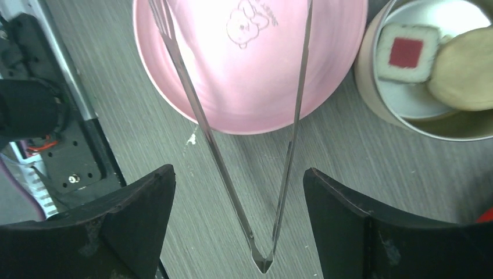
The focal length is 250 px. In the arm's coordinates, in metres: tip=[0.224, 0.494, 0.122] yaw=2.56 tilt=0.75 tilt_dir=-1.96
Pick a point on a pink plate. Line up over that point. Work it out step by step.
Pink plate: pixel (240, 36)
Going straight down, the gripper lands at: (258, 145)
Error right in the picture: about -0.018 m
Error up in the picture: about 0.104 m
Picture right, in the arm's axes = (cos(yaw), sin(yaw)) = (cos(2.56), sin(2.56)) = (-0.836, 0.549)
Picture up, in the arm's axes = (-sin(yaw), cos(yaw)) = (-0.549, -0.836)
Move = error right * picture right + error up * picture up = -0.018 * (-0.836, 0.549) + 0.104 * (-0.549, -0.836) = (-0.042, -0.097) m
Target = tip + move = (0.224, 0.494) + (-0.042, -0.097) = (0.182, 0.397) m
Length of the move = sqrt((-0.042)^2 + (-0.097)^2) = 0.106 m
Already lined up (within 0.02 m)? 0.106 >= 0.02, so no
